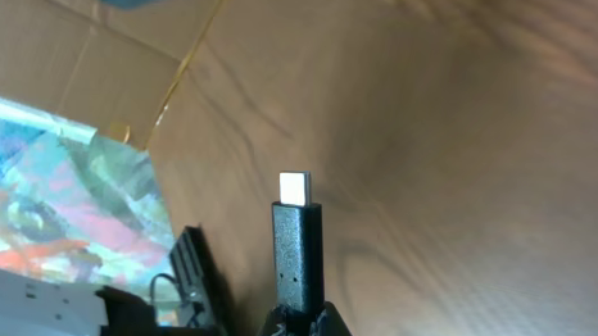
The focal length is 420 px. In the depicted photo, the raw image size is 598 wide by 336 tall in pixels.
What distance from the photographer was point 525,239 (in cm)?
27.3

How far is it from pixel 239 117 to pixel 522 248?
0.432 m

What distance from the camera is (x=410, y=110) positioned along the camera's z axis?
379mm

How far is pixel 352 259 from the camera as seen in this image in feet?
1.237

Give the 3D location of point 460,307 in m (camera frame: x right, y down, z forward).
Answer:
(0.114, 0.098, 0.291)

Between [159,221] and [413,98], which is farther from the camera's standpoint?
[159,221]

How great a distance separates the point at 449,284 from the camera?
30.2cm

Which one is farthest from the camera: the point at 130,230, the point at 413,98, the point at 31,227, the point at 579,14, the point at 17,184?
the point at 130,230

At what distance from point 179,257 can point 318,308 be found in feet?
1.773

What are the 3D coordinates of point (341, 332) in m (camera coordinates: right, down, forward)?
(0.008, 0.030, 0.075)

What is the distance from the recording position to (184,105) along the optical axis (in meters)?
0.794

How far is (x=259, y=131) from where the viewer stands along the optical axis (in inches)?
22.09

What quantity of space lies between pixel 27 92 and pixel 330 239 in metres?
0.680

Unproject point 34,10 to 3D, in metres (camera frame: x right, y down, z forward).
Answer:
(-0.450, -0.267, 0.703)

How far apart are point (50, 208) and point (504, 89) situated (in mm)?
932

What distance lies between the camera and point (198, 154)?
0.683m

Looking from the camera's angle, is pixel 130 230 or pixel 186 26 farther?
pixel 130 230

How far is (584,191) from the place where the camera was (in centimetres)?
25.7

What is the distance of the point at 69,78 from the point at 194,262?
0.473 m

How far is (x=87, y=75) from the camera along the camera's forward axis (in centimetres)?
78.9

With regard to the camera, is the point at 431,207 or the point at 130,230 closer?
the point at 431,207

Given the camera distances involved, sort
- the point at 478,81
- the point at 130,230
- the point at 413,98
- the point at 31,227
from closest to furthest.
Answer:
the point at 478,81
the point at 413,98
the point at 31,227
the point at 130,230

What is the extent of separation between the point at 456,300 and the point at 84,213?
889 millimetres
